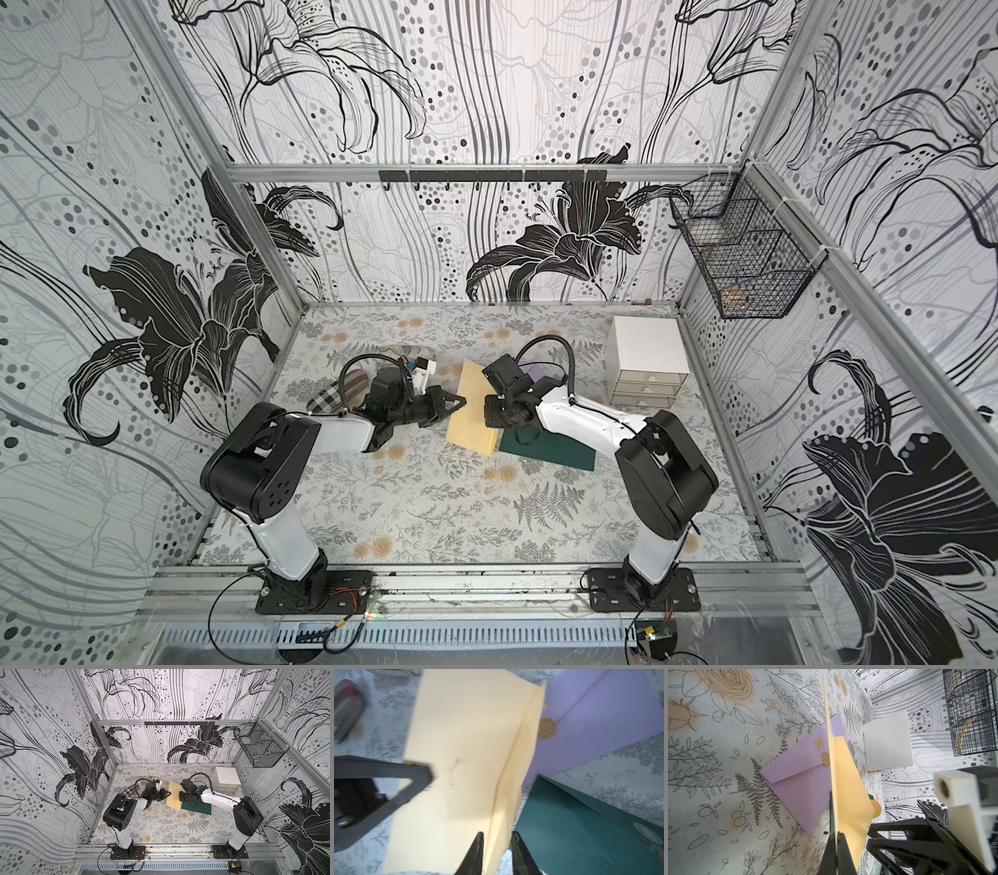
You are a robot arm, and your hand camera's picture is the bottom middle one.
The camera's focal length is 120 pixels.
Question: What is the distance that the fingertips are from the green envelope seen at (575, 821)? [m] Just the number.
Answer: 0.106

